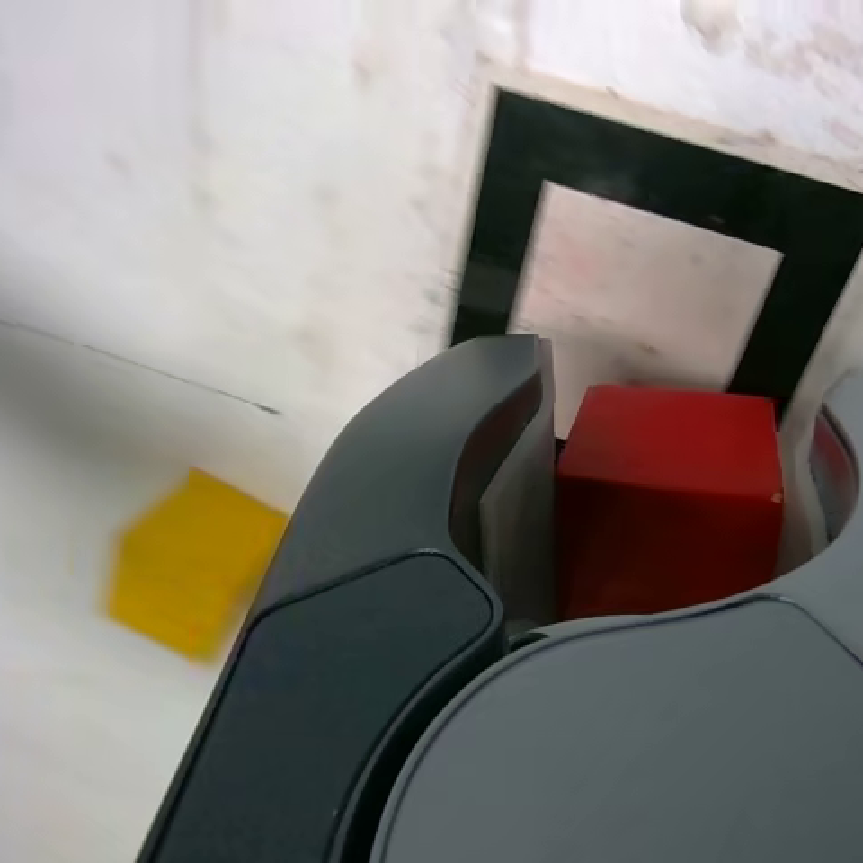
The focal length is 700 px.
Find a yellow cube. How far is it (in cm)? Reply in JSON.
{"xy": [187, 561], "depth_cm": 22.3}
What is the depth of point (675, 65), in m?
0.160
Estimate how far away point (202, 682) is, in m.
0.303
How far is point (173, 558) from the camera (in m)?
0.222
